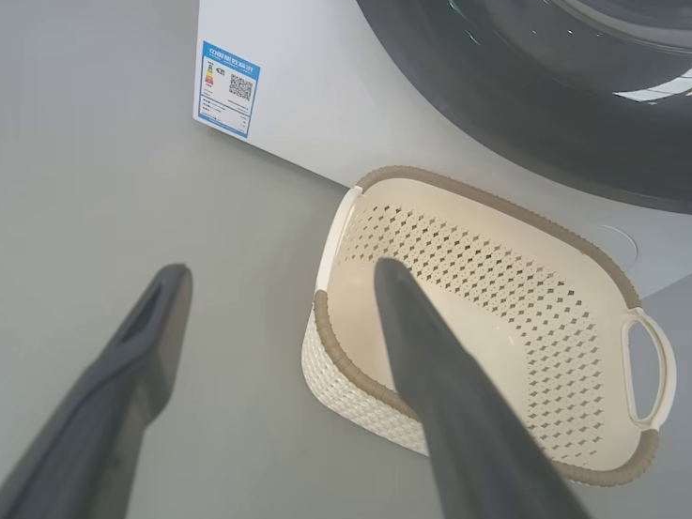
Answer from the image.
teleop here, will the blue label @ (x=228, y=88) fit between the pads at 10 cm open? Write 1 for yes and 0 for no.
1
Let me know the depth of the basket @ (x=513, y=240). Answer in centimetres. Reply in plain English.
The camera is separated from the basket @ (x=513, y=240) by 43.9 cm.
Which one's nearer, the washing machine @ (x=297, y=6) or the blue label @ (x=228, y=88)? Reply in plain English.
Measured from the camera, the closer of the washing machine @ (x=297, y=6) and the blue label @ (x=228, y=88) is the washing machine.
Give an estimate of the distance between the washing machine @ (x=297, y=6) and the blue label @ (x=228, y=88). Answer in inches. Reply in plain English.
Measured point to point, the washing machine @ (x=297, y=6) and the blue label @ (x=228, y=88) are 5.2 in apart.
